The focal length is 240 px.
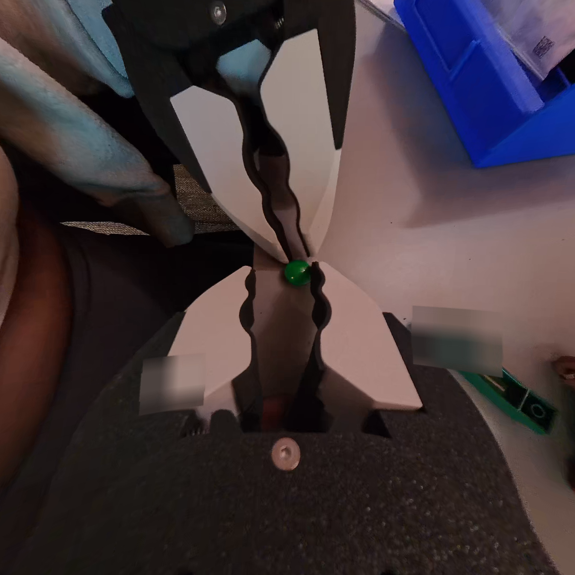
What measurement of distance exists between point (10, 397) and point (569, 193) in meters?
0.388

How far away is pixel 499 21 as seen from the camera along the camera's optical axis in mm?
219

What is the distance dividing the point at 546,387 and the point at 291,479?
0.602ft

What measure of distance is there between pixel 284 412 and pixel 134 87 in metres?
0.165

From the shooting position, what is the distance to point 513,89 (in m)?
0.136

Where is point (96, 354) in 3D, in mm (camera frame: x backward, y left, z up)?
(-160, 126, -44)

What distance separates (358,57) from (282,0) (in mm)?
160

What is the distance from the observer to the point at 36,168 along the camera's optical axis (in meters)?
0.194

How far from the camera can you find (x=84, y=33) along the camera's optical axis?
0.454 ft

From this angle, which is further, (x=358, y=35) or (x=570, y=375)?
(x=358, y=35)

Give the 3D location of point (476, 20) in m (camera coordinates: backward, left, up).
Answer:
(-0.147, -0.116, 0.163)

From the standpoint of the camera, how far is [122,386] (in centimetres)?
6.6

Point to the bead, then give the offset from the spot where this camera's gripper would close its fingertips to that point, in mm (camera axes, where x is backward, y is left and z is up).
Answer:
(297,273), offset (3, -7, -2)

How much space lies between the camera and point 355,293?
0.103m

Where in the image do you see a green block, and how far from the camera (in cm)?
(513, 401), 13.0 cm

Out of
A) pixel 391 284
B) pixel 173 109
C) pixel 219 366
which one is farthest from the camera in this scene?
pixel 391 284

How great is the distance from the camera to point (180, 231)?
26.7 centimetres

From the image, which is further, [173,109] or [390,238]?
[390,238]

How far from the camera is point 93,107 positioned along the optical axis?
0.197 m
